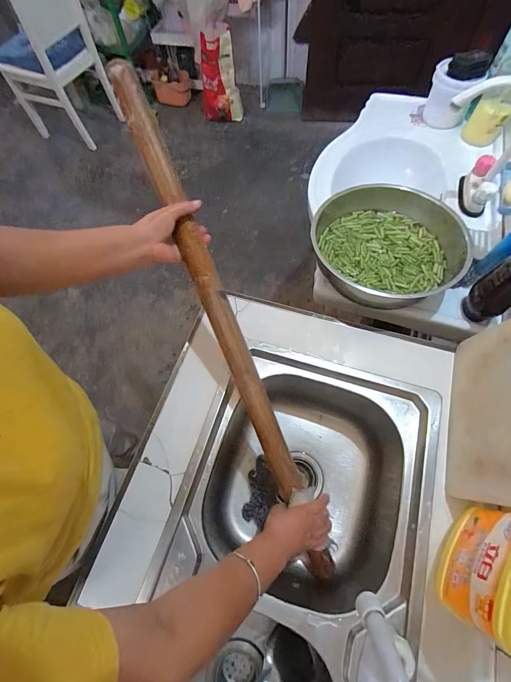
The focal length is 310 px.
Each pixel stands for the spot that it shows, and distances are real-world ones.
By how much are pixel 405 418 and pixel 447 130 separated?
869mm

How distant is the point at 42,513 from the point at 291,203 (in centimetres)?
190.2

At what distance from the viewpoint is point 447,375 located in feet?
1.90

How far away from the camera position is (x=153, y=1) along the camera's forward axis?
1865 mm

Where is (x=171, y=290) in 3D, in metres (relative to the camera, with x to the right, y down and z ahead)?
(-0.437, -0.266, 1.629)

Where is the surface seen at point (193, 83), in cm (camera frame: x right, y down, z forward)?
(-41.4, -172.8, 209.1)

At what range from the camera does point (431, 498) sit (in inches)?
19.87

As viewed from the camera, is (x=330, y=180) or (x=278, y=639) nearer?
(x=278, y=639)

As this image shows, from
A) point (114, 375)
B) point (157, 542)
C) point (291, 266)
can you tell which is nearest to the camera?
point (157, 542)

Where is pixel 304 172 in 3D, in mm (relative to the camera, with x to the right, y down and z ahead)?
(304, -1036, 1917)

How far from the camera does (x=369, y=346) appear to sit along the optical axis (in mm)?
615

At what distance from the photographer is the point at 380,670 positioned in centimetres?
40.3

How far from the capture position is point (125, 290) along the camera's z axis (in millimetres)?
1559

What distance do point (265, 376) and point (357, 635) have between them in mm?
415

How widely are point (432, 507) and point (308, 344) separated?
13.30 inches

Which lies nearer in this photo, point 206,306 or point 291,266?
point 206,306

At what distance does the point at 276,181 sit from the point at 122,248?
1.81 m

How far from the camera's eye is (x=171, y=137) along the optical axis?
2210 mm

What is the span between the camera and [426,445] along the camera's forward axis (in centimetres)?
54.0

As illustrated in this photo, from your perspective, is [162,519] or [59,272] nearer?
[59,272]

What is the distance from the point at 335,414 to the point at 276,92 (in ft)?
8.17

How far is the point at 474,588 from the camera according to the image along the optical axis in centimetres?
36.9

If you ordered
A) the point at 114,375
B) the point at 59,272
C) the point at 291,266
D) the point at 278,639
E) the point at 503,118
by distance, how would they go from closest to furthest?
the point at 59,272
the point at 278,639
the point at 503,118
the point at 114,375
the point at 291,266
